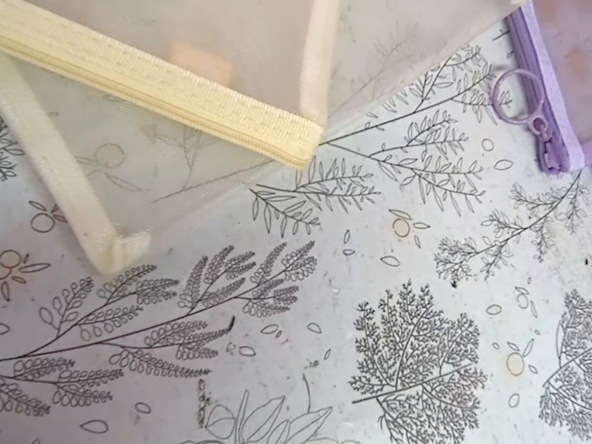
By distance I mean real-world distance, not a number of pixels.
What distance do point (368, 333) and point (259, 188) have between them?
0.063 meters

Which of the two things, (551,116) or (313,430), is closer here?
(313,430)

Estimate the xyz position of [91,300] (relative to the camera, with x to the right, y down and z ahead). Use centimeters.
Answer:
(-5.9, 2.2, 17.9)

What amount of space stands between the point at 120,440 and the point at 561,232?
0.195m

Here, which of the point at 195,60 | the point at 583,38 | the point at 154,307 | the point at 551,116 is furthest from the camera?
the point at 583,38

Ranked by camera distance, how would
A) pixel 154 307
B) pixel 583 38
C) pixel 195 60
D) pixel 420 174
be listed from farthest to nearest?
1. pixel 583 38
2. pixel 420 174
3. pixel 195 60
4. pixel 154 307

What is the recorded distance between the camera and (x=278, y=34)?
214 millimetres

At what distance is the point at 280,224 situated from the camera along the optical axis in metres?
0.203

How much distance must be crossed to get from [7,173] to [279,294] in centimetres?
8.8

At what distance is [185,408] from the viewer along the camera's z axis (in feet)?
0.590

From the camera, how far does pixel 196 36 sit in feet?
0.677

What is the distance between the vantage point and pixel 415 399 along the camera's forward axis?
204mm

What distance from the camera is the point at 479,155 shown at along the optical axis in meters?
0.241

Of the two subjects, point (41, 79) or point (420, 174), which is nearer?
point (41, 79)

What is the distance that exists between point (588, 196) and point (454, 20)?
103mm

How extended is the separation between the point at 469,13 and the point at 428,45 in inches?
1.20

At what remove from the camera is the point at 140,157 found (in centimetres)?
19.3

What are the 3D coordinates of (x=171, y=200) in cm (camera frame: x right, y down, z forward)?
(-3.9, -0.7, 19.3)

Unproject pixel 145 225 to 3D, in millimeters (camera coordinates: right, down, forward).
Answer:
(-46, 1, 188)

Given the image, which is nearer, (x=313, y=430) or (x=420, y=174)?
(x=313, y=430)

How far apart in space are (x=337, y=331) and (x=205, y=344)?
45 mm

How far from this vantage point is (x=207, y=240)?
194mm

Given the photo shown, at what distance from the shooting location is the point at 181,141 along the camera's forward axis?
0.654 ft
